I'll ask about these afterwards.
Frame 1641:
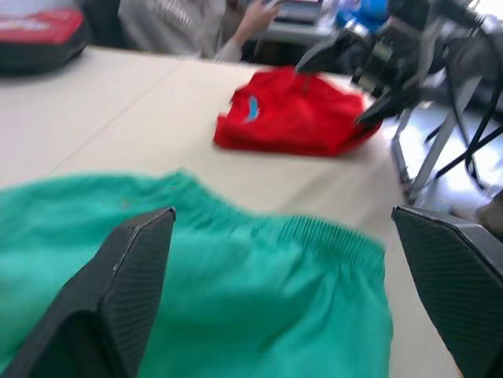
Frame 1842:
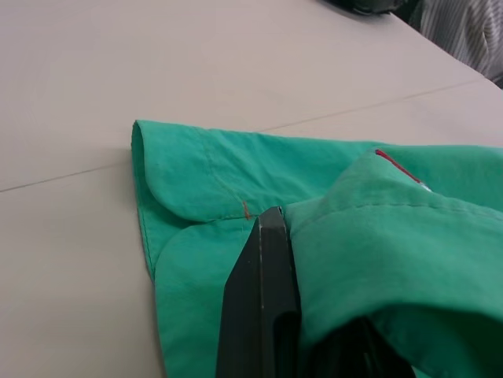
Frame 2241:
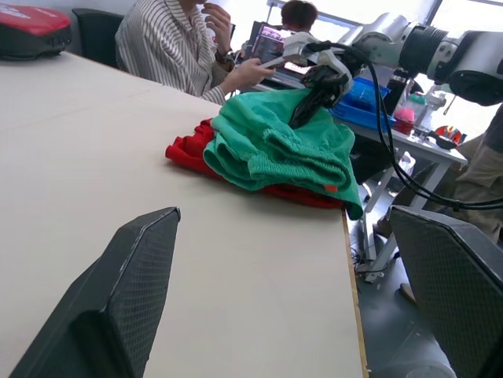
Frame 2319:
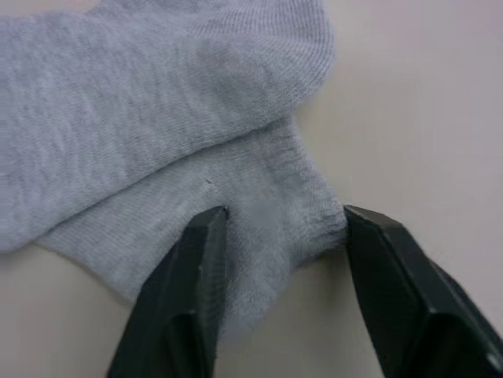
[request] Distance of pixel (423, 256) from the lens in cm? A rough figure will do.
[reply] Around 6 cm.
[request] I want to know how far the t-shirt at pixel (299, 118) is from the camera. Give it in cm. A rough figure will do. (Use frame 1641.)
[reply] Around 44 cm.
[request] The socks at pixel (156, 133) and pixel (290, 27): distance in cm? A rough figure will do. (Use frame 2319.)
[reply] Around 5 cm.
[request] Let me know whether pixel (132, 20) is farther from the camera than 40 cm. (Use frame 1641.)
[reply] Yes.
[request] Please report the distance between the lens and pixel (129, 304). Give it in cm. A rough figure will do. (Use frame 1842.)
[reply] Around 11 cm.
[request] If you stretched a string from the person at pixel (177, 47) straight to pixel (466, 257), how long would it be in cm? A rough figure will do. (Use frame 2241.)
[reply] Around 101 cm.
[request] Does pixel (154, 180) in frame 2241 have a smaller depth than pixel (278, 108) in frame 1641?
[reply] Yes.
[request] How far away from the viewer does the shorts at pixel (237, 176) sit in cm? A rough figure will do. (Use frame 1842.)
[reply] Around 16 cm.
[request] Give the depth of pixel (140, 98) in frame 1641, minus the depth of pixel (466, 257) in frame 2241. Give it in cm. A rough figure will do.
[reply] 49 cm.
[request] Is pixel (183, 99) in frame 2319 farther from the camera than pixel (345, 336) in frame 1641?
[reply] No.
